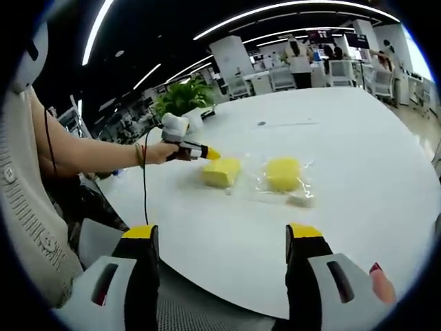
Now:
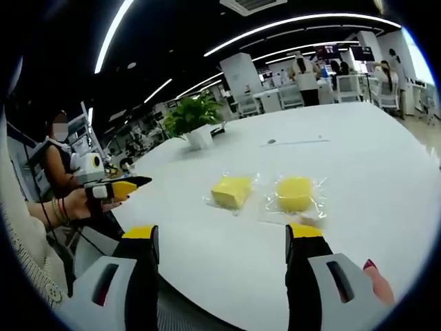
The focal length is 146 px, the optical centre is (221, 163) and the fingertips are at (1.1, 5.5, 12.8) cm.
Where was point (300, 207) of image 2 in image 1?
[288, 187]
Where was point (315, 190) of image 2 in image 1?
[303, 171]
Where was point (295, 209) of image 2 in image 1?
[284, 189]
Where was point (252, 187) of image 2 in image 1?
[242, 168]
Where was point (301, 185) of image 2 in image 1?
[289, 166]
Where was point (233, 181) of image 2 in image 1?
[224, 162]
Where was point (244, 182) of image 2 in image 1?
[234, 163]
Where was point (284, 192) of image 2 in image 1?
[273, 173]
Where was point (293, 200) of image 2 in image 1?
[282, 180]
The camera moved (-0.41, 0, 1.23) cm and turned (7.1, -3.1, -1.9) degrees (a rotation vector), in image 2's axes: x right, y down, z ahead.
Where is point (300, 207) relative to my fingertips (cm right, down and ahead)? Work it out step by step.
Same point in image 1: (288, 187)
Lens distortion: too large to triangulate
Depth by eye ≈ 24.7 cm
Right of the camera ≈ 15.4 cm
Down from the camera ≈ 8.6 cm
Offset = (right, down, depth) − fingertips = (15.4, 8.6, 24.7) − (1.1, 5.5, 12.8) = (14.3, 3.1, 11.9) cm
Would the fingertips close on that exact spot? no
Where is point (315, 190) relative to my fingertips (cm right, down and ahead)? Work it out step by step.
Same point in image 1: (303, 171)
Lens distortion: too large to triangulate
Depth by eye ≈ 24.7 cm
Right of the camera ≈ 19.0 cm
Down from the camera ≈ 5.6 cm
Offset = (right, down, depth) − fingertips = (19.0, 5.6, 24.7) − (1.1, 5.5, 12.8) = (17.9, 0.1, 11.9) cm
Would the fingertips close on that exact spot? no
